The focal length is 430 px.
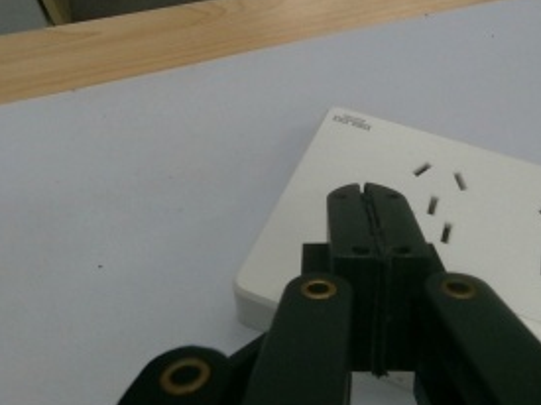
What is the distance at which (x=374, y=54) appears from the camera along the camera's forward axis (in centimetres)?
22.8

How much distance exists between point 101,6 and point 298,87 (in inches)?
57.92

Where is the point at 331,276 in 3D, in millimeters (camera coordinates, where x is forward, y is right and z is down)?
(75, 11, 13)

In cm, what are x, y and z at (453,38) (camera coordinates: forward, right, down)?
(23.5, 10.6, -9.5)

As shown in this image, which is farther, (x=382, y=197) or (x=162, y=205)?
(x=162, y=205)

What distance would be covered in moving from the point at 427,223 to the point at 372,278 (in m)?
0.065

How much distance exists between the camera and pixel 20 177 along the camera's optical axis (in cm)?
18.6

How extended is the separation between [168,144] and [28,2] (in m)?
1.211

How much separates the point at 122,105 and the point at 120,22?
0.363ft

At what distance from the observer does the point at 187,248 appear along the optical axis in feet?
0.532

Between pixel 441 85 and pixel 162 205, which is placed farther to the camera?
pixel 441 85

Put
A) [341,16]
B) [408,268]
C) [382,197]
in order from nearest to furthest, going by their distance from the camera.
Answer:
[408,268], [382,197], [341,16]

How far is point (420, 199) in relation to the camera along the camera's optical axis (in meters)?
0.139

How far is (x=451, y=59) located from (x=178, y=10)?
18.5 centimetres

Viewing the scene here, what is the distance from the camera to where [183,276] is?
155 millimetres

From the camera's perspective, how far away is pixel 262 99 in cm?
20.9

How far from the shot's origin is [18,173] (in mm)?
187

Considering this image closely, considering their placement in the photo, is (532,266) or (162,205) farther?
(162,205)

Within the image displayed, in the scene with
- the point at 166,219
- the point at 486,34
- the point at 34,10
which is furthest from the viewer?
the point at 34,10

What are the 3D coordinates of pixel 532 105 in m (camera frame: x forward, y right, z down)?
(0.200, 0.132, -0.049)

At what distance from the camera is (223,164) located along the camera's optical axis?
0.185m

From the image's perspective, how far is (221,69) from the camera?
224 mm

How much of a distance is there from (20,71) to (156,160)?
132mm
